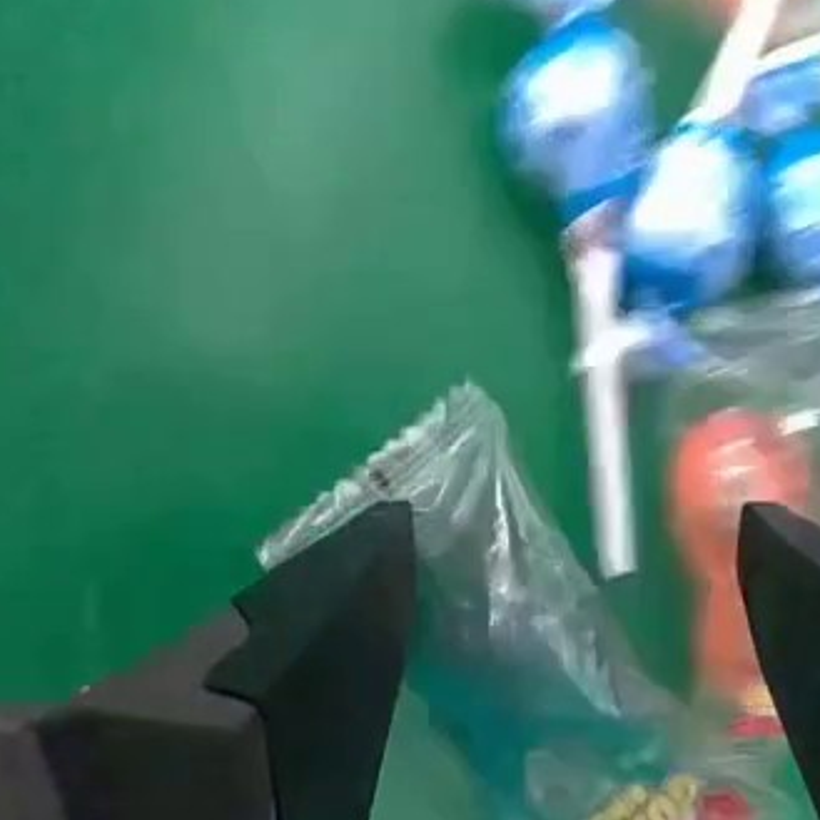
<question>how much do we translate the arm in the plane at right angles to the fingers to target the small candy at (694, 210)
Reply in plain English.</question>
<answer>Before approaching the small candy at (694, 210), the arm must first move 1.6 centimetres right and 4.2 centimetres up.</answer>
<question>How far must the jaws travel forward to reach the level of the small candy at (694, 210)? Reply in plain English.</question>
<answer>Along where the gripper points, the separation between its tips and the small candy at (694, 210) is 2.3 centimetres.</answer>
